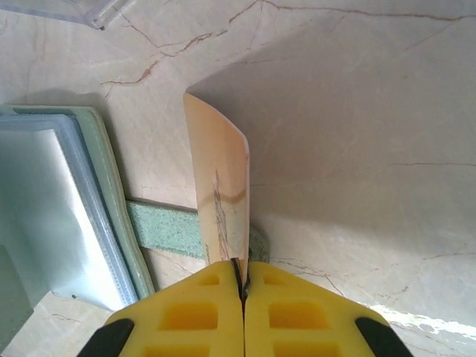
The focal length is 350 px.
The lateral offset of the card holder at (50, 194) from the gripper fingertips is 8.2 cm left.
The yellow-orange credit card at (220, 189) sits 2.8 cm from the gripper's fingertips.
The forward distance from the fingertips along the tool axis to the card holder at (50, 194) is 5.5 cm.
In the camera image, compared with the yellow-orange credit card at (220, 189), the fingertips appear lower.
